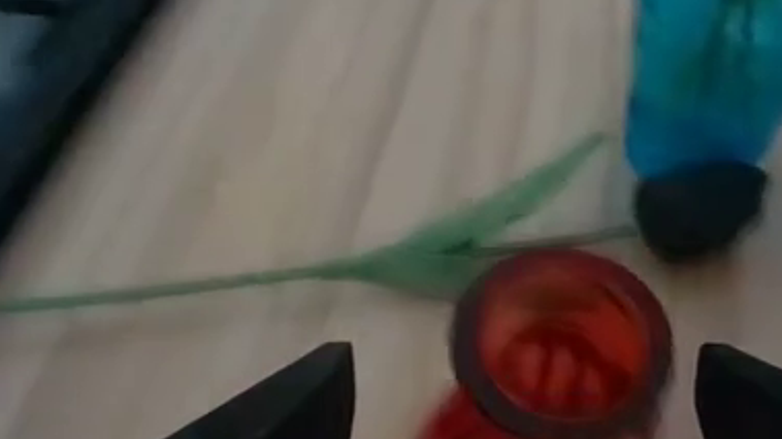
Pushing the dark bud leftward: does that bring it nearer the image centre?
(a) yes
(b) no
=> (a)
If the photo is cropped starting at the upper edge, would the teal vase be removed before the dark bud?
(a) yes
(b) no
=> (a)
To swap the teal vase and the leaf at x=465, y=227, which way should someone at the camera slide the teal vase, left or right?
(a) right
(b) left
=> (b)
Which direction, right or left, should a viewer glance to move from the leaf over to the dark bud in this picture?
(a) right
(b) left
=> (a)
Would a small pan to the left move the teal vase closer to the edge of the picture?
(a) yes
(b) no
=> (a)
